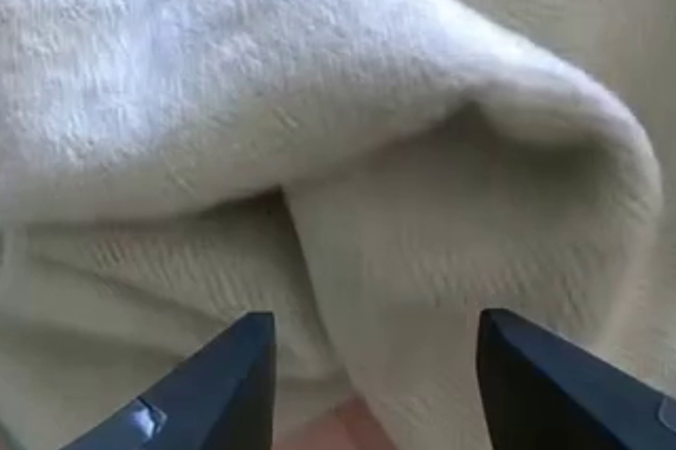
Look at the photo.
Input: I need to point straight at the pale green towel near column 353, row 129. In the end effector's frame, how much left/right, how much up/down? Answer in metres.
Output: left: 0.007 m, up: 0.033 m
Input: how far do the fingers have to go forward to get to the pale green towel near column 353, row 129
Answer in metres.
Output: 0.011 m
